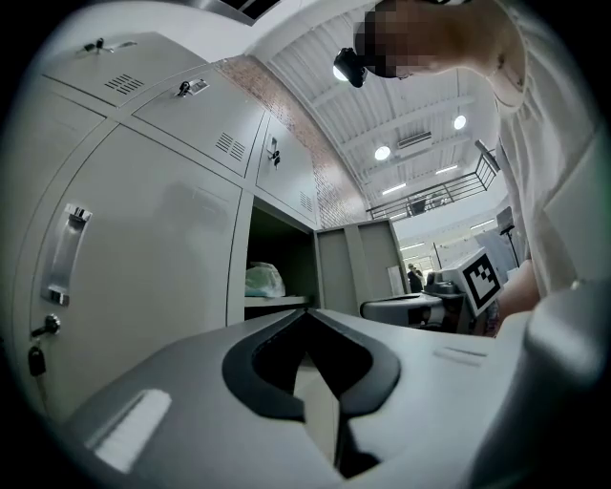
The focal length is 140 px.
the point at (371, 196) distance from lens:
561.5 centimeters
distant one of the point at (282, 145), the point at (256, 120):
the point at (282, 145)
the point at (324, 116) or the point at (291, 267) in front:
the point at (291, 267)
